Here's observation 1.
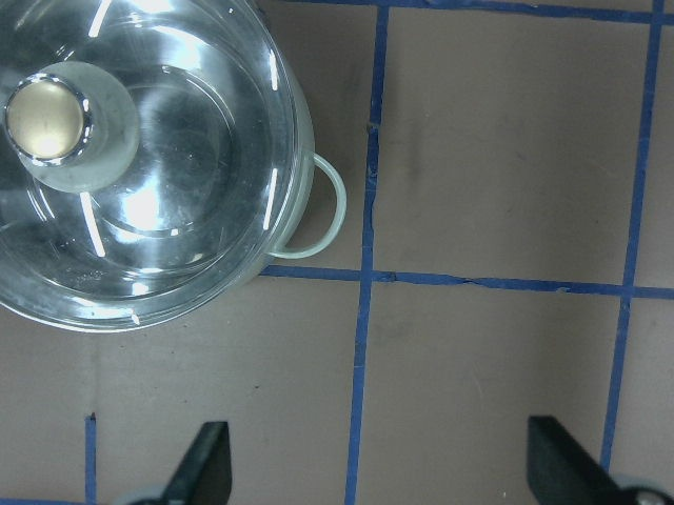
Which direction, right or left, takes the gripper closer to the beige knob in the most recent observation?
left
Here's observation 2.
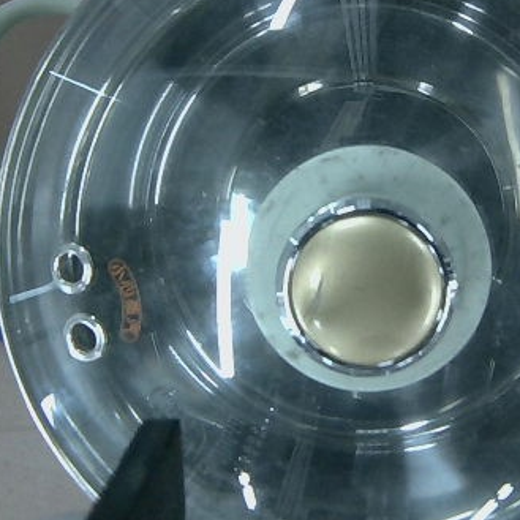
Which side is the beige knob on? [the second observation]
right
